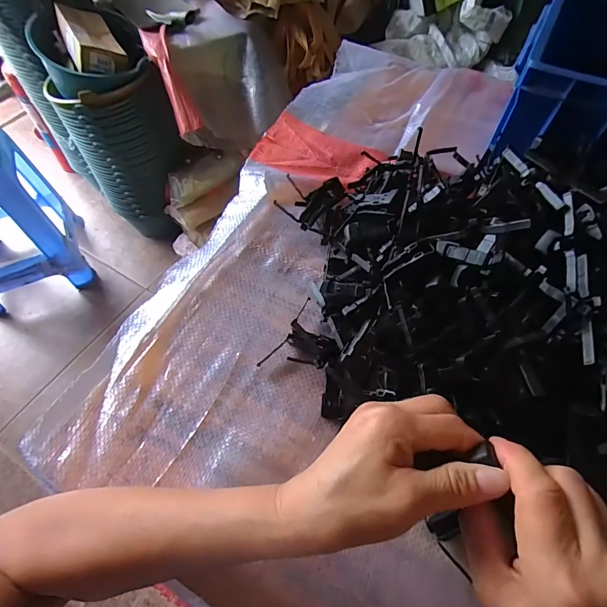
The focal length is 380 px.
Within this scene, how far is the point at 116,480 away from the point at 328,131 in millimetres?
479

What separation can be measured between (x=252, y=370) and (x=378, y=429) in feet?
0.56

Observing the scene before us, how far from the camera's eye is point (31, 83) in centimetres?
119.5

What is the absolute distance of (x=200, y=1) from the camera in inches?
46.89

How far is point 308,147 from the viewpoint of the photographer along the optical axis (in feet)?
1.65

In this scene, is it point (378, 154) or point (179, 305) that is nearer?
point (179, 305)

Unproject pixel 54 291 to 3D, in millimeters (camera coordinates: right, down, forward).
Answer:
(-851, -39, 1260)

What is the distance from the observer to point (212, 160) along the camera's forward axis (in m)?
1.22

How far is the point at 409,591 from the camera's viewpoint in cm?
26.2

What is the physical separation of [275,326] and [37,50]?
1.12 metres

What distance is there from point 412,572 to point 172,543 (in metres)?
0.18

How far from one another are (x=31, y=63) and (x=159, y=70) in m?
0.46

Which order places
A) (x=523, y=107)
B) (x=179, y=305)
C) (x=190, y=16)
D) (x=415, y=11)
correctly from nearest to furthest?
1. (x=179, y=305)
2. (x=523, y=107)
3. (x=190, y=16)
4. (x=415, y=11)

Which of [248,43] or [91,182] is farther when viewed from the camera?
[91,182]

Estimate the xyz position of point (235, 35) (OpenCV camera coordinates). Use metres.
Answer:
(-0.198, -0.766, 1.122)

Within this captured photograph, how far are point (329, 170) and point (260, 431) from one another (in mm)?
339

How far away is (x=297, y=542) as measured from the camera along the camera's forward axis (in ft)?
0.60

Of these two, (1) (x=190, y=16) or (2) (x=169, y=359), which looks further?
(1) (x=190, y=16)

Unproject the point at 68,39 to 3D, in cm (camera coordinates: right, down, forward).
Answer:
(-60.7, -67.7, 98.9)

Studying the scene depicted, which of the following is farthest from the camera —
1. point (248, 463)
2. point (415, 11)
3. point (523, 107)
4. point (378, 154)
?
point (415, 11)

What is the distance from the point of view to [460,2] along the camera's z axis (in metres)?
1.23

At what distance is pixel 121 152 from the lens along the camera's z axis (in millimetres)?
1119

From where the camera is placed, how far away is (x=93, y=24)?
1.03 metres
